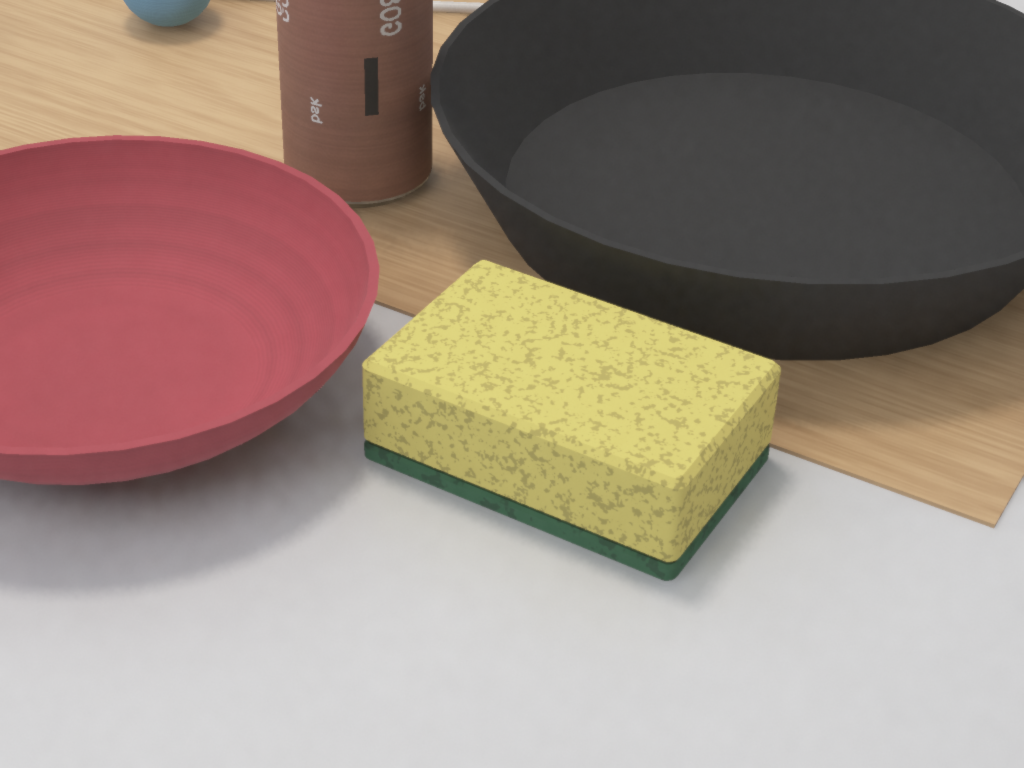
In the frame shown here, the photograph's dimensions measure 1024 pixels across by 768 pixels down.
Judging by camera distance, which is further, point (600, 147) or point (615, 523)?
point (600, 147)

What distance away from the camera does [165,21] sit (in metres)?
0.744

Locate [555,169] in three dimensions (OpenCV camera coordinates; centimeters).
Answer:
(1.6, -7.8, 66.6)

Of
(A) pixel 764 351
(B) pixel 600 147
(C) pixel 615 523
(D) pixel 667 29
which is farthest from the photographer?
(D) pixel 667 29

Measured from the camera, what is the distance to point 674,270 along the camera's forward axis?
545 mm

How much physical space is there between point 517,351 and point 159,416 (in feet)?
0.360

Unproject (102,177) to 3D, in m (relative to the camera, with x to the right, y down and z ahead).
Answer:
(-0.135, -0.068, 0.608)

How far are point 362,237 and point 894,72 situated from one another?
0.259 metres

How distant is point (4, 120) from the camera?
69.1 centimetres

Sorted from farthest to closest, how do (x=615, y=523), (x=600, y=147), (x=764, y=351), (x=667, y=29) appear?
(x=667, y=29), (x=600, y=147), (x=764, y=351), (x=615, y=523)

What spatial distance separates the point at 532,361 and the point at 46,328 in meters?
0.164

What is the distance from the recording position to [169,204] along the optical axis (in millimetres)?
608

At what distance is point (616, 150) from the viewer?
67.8 centimetres

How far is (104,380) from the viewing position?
0.559 metres

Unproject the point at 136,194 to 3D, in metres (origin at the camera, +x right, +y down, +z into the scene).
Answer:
(-0.124, -0.063, 0.609)

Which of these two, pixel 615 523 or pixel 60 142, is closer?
pixel 615 523

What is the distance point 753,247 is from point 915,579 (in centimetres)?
16.1

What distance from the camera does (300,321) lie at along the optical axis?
0.572 meters

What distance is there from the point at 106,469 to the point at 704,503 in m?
0.160

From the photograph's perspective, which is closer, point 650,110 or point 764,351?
point 764,351

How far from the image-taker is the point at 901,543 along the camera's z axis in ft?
1.693

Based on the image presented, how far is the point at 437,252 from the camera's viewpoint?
627 mm

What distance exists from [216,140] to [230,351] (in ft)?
0.455
